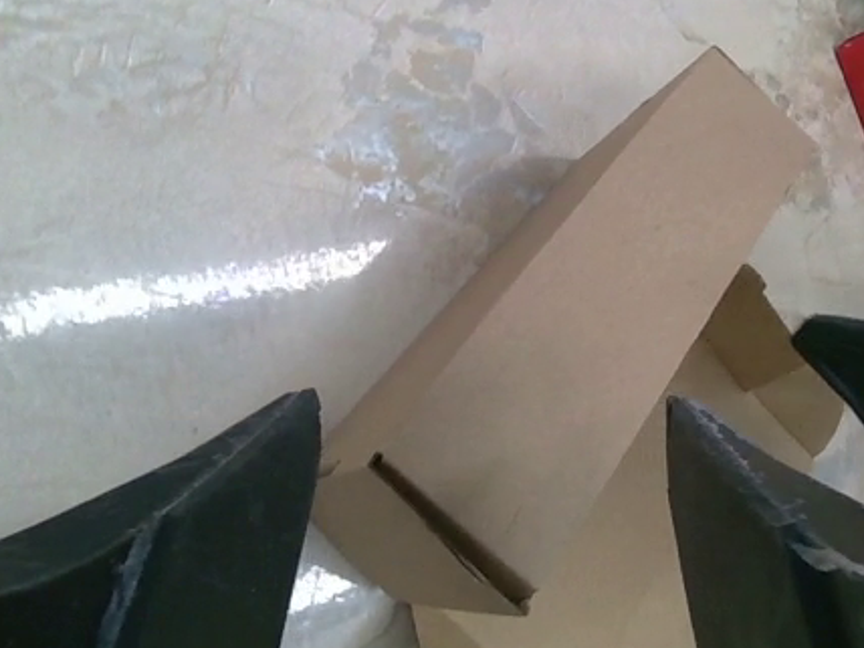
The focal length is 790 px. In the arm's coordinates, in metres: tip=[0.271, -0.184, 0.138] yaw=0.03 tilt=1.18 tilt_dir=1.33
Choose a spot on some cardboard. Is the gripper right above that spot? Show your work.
Cardboard: pixel (473, 461)
Spot straight below the gripper: (412, 422)
Gap right in the picture: about 0.014 m
Gap up in the picture: about -0.008 m
Picture right, in the arm's axes = (cos(yaw), sin(yaw)) = (cos(0.03), sin(0.03)) = (1.000, 0.030)
Picture up, in the arm's axes = (-sin(yaw), cos(yaw)) = (-0.030, 1.000)
Move = gap right * picture right + gap up * picture up = 0.014 * (1.000, 0.030) + (-0.008) * (-0.030, 1.000) = (0.014, -0.008) m
New position = tip + move = (0.271, -0.184) + (0.014, -0.008) = (0.285, -0.192) m
Length of the move = sqrt(0.014^2 + (-0.008)^2) = 0.016 m
Lined up (within 0.02 m)? 0.016 < 0.02, so yes
